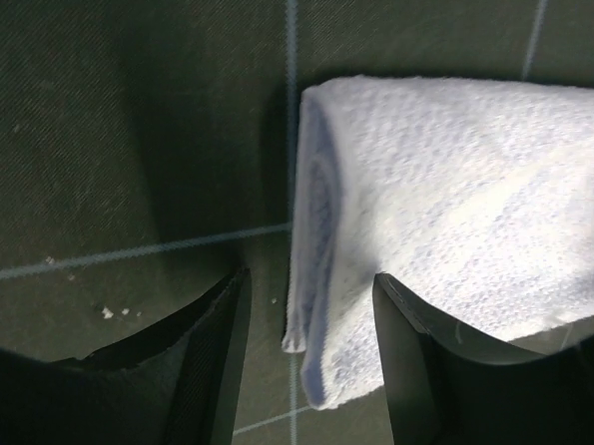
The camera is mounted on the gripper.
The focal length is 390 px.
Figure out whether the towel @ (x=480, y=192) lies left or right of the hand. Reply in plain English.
That's right.
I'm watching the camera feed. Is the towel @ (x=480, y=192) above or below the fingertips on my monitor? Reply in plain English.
In the photo, the towel @ (x=480, y=192) is above the fingertips.
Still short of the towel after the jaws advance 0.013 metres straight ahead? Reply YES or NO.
YES
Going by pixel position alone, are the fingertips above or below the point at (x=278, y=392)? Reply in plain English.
The fingertips appear above the point at (x=278, y=392) in the photo.
